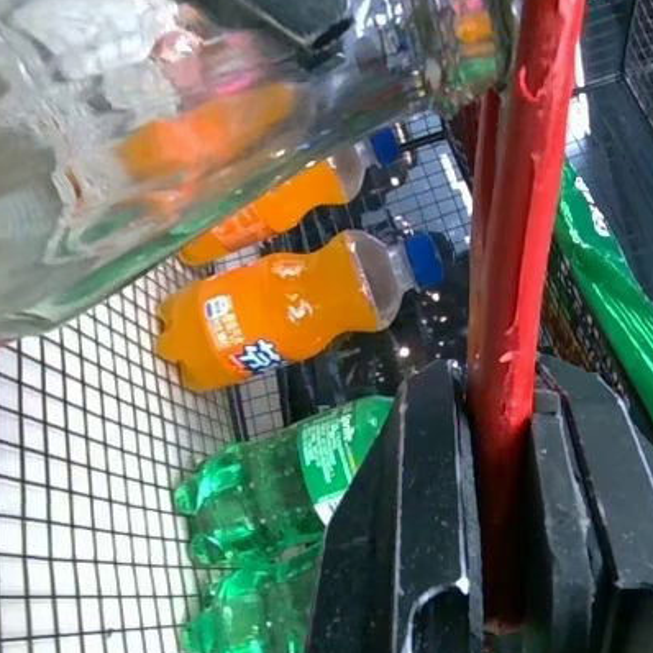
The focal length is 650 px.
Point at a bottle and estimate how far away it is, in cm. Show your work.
Position in the image: (261, 315)
Endpoints: (158, 354), (438, 252)
Apparent size = √((438 − 158)² + (354 − 252)²) = 298 px
Physical size ≈ 16.5 cm
Depth = focal length × physical size ÷ apparent size = 650 × 16.5 ÷ 298 = 36.0 cm
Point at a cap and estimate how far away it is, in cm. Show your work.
Position in the image: (425, 263)
Endpoints: (416, 233), (434, 286)
Apparent size = √((434 − 416)² + (286 − 233)²) = 56 px
Physical size ≈ 3.1 cm
Depth = focal length × physical size ÷ apparent size = 650 × 3.1 ÷ 56 = 36.0 cm
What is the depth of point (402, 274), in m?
0.361
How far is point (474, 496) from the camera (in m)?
0.073
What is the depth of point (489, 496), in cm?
7.2
